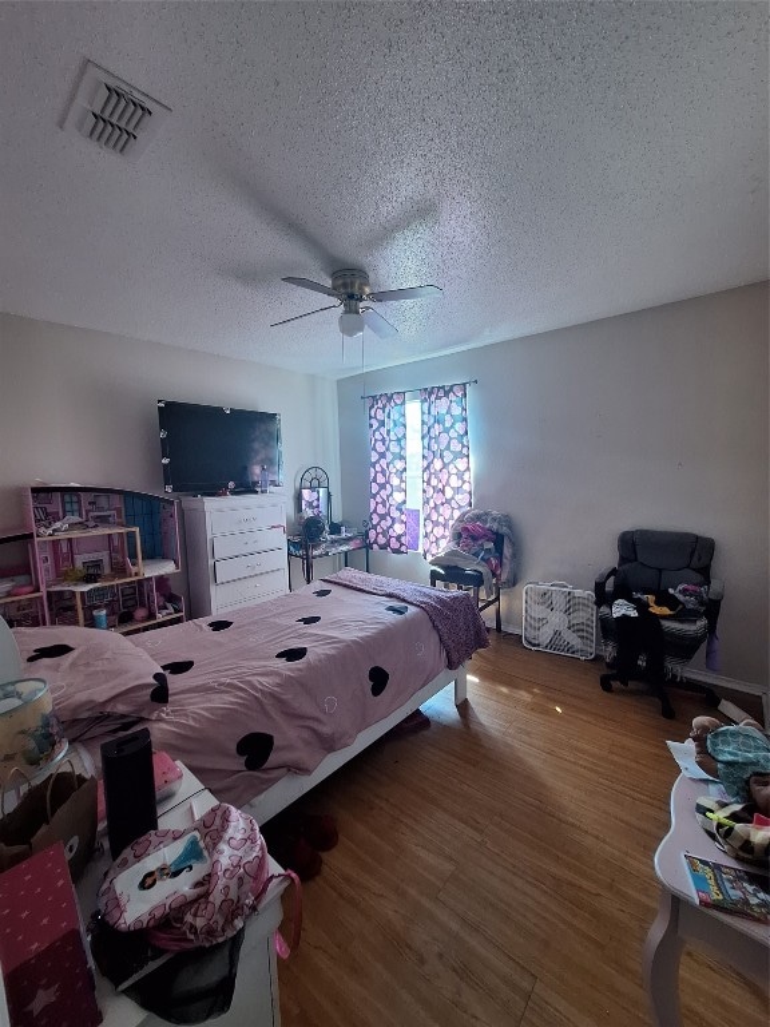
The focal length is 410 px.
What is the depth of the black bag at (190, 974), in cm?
61.0
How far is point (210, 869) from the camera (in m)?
0.672
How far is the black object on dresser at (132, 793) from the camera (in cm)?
79.0
